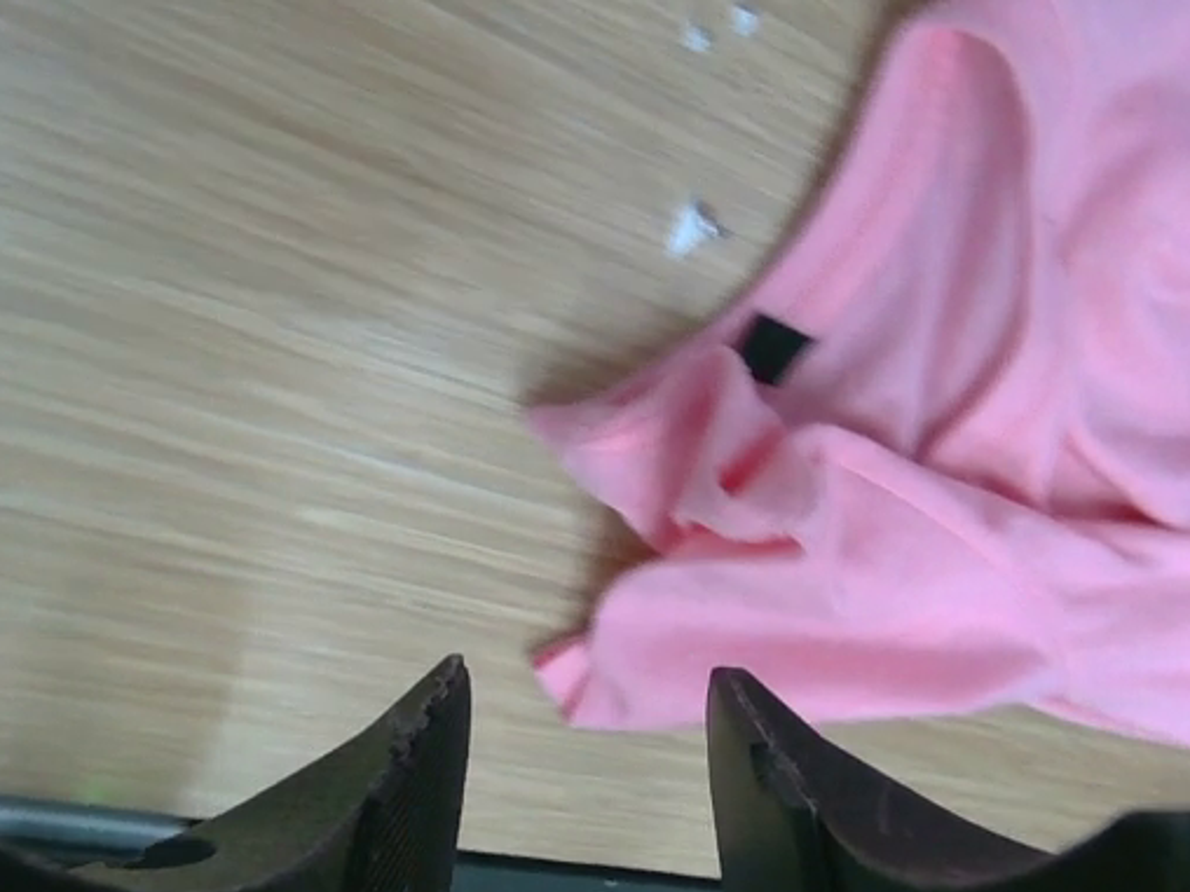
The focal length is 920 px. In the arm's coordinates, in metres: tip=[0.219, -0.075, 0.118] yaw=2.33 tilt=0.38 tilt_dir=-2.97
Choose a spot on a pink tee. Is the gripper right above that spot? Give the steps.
Pink tee: pixel (1052, 469)
Spot straight below the gripper: (506, 420)
Offset right in the picture ≈ 0.171 m
Offset up in the picture ≈ -0.032 m
Picture right, in the arm's axes = (cos(yaw), sin(yaw)) = (cos(2.33), sin(2.33)) = (-0.688, 0.725)
Picture up, in the arm's axes = (-sin(yaw), cos(yaw)) = (-0.725, -0.688)
Move = offset right × picture right + offset up × picture up = 0.171 × (-0.688, 0.725) + (-0.032) × (-0.725, -0.688) = (-0.094, 0.146) m
New position = tip + move = (0.219, -0.075) + (-0.094, 0.146) = (0.125, 0.071) m
Length of the move = √((-0.094)² + 0.146²) = 0.174 m
Lined up (within 0.02 m)? 0.174 ≥ 0.02, so no
